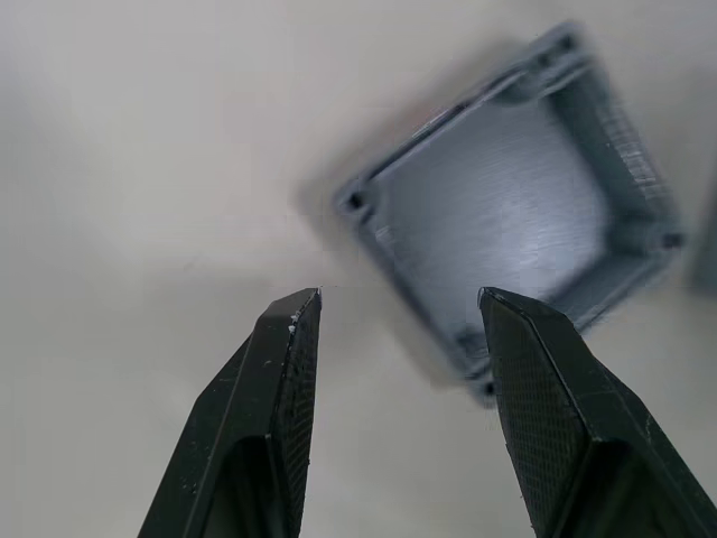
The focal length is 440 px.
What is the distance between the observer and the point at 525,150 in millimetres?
123

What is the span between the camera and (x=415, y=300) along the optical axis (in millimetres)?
119

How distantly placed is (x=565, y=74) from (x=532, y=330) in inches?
3.10

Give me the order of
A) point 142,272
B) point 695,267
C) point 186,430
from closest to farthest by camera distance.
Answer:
point 186,430
point 142,272
point 695,267

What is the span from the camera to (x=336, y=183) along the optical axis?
0.370ft

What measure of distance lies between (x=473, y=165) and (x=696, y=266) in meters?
0.08

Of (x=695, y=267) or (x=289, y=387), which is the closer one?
(x=289, y=387)

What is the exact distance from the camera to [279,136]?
11.0cm

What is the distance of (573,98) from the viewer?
0.12m

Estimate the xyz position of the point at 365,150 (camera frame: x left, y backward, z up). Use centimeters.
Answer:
(-0.1, -11.3, 3.0)

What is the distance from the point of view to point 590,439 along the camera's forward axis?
0.06 meters

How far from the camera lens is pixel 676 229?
129 millimetres

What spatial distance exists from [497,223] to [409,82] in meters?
0.04

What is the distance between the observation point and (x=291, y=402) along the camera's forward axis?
6.7 centimetres

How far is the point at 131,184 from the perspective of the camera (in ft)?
0.35

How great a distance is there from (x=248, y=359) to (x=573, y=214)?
0.10m

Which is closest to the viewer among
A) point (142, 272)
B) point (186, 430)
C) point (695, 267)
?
point (186, 430)

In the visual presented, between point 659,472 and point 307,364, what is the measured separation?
54 mm

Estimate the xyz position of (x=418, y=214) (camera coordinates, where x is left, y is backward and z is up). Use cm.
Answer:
(-1.5, -11.7, 1.4)

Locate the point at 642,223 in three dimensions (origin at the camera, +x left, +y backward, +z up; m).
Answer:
(-0.083, -0.129, 0.013)

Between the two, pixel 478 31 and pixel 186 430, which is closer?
pixel 186 430

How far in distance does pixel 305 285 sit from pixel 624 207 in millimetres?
97

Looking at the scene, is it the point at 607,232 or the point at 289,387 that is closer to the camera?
the point at 289,387
